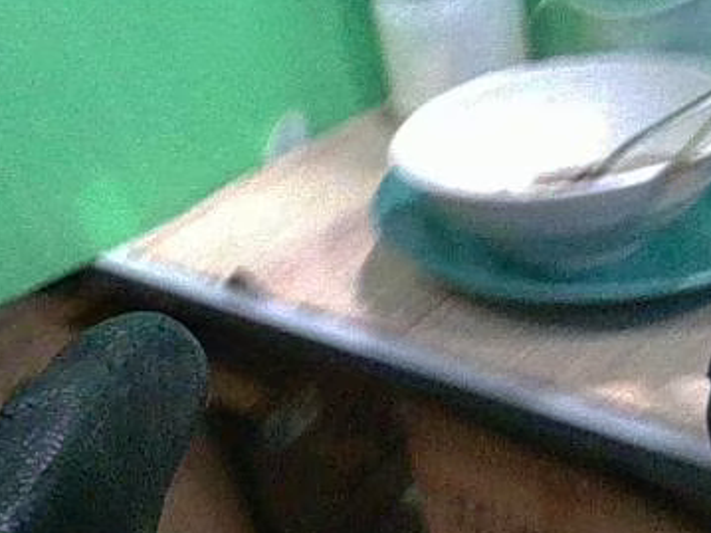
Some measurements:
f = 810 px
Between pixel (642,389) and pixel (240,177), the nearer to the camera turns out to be pixel (642,389).
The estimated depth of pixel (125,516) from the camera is 7.7 centimetres.
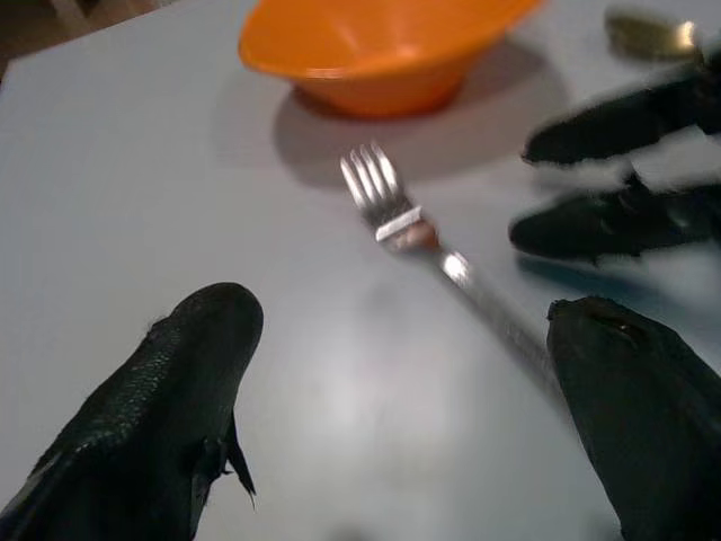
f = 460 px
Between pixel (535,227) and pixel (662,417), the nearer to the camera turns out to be pixel (662,417).
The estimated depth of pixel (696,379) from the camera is 6.4 centimetres.
